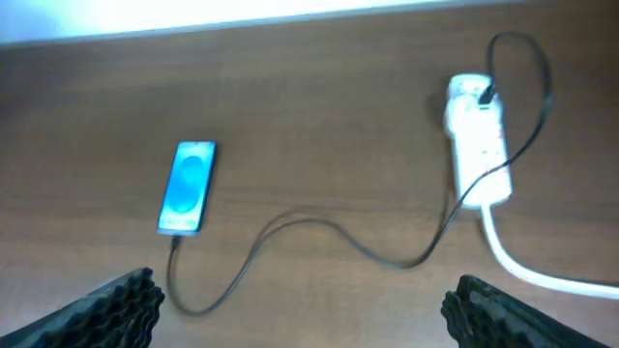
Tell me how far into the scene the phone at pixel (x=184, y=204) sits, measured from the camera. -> 51.6 centimeters, roughly.
